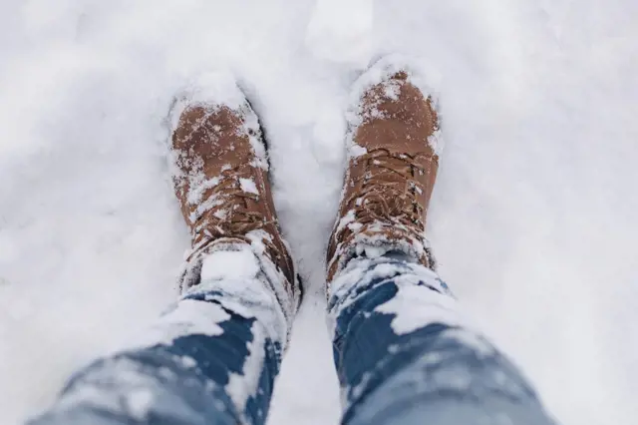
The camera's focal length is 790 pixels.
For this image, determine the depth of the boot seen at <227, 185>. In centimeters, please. Its depth is about 90.5 cm.
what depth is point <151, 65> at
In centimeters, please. Estimated at 89.3 cm.
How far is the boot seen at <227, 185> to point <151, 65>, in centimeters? Roughly 16.1 cm.
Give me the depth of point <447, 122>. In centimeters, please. 91.1 cm from the camera.
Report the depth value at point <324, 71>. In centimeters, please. Estimated at 89.1 cm.
